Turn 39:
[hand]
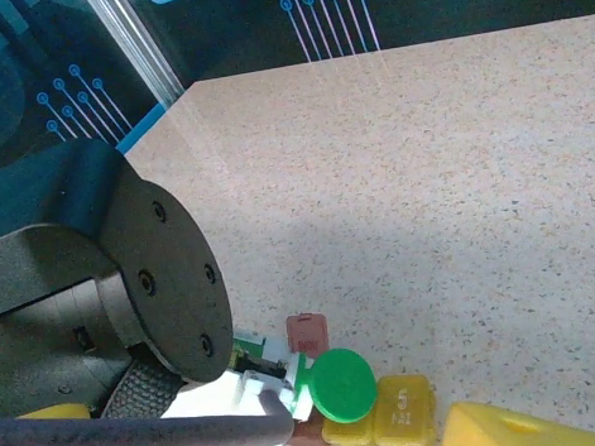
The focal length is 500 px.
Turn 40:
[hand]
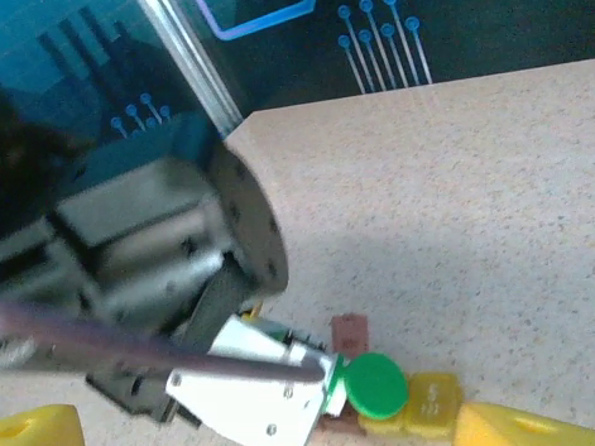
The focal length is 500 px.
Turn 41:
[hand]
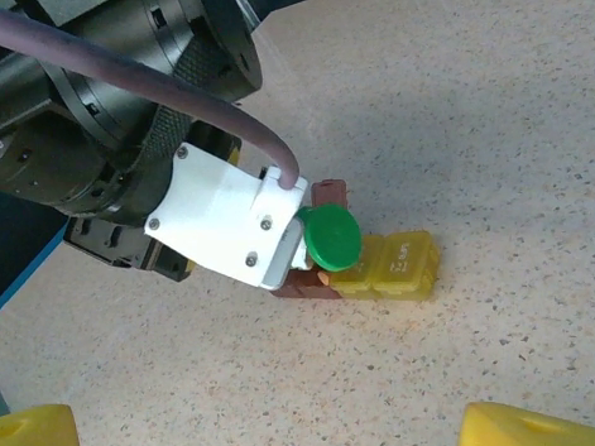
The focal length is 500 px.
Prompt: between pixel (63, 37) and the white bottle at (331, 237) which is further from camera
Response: Probably the white bottle at (331, 237).

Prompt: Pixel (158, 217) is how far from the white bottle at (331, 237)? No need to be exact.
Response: Close to 9 cm.

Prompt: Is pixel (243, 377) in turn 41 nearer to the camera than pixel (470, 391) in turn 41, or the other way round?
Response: Pixel (470, 391) in turn 41 is nearer.

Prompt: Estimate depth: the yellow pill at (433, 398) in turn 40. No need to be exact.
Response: 30 cm.

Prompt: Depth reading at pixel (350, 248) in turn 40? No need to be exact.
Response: I'd estimate 49 cm.

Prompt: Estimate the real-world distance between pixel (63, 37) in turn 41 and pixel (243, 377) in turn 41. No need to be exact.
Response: The distance is about 26 cm.

